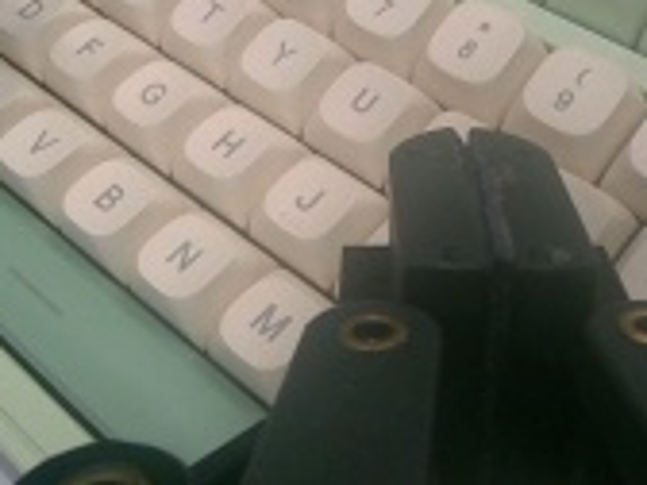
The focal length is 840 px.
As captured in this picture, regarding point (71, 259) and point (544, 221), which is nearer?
point (544, 221)

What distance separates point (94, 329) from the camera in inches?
5.17

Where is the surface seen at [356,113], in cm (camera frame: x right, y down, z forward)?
(0.6, -2.1, 13.8)

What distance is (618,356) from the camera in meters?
0.068

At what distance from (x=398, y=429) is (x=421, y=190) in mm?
33

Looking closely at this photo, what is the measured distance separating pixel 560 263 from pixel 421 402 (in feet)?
0.069

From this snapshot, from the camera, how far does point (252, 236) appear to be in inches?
5.45

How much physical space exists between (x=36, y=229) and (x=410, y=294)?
8.6 centimetres

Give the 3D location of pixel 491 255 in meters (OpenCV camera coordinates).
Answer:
(0.016, 0.001, 0.078)

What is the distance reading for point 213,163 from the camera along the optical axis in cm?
13.9

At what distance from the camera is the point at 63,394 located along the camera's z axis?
13.2cm

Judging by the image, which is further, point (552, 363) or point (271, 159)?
point (271, 159)

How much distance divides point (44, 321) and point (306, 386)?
7.8 cm

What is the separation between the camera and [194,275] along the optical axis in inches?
5.13

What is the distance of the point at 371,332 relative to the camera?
0.243ft

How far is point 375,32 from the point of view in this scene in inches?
5.63

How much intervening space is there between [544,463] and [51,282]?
86 mm

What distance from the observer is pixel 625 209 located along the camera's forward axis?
0.396 ft

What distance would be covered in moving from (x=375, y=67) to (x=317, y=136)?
1.5cm

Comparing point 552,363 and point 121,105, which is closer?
point 552,363

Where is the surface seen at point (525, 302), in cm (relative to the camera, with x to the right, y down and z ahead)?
(1.9, 0.5, 7.6)

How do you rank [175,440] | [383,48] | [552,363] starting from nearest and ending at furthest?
[552,363] → [175,440] → [383,48]

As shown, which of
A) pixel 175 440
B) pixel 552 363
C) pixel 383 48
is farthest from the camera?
pixel 383 48
